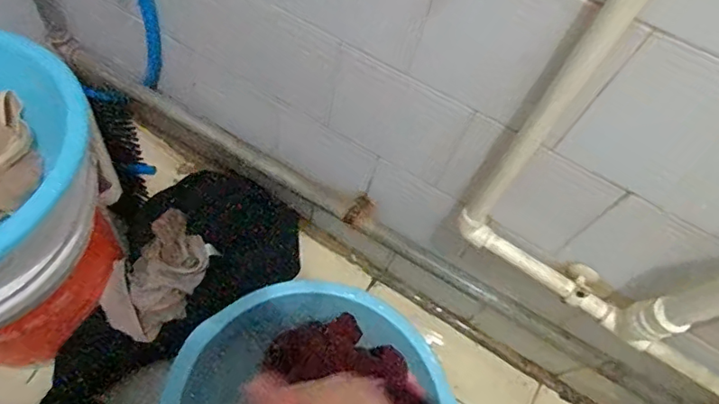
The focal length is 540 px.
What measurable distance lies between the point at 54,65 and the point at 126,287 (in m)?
0.310

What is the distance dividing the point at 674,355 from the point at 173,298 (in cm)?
60.2

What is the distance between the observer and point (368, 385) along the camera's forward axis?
1.064 ft

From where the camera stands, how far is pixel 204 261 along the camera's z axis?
757 mm

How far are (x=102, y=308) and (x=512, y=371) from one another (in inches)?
24.88

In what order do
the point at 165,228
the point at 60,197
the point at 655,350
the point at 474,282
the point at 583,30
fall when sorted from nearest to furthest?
the point at 583,30, the point at 60,197, the point at 655,350, the point at 474,282, the point at 165,228

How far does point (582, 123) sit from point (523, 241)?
21.1cm

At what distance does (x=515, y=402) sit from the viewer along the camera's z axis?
869 mm

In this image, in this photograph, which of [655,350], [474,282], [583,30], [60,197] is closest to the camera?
[583,30]

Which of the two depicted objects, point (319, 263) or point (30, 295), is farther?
point (319, 263)

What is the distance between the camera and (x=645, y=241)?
1.833 ft

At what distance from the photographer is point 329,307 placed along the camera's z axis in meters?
0.722

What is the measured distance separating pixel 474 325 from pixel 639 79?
1.838 ft

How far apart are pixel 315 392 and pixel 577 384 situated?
0.683m

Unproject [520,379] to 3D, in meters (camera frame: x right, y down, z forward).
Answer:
(0.250, 0.279, 0.886)

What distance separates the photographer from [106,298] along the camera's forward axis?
711 millimetres

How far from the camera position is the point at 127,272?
2.395ft

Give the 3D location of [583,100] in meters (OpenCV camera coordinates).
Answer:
(0.175, -0.081, 0.444)

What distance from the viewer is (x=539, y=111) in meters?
0.450

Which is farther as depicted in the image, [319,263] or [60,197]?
[319,263]

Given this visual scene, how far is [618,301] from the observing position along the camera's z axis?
64.0 cm

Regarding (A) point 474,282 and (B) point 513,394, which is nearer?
(A) point 474,282

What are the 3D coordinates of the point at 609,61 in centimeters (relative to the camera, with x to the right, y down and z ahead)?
(17.9, -10.2, 40.8)
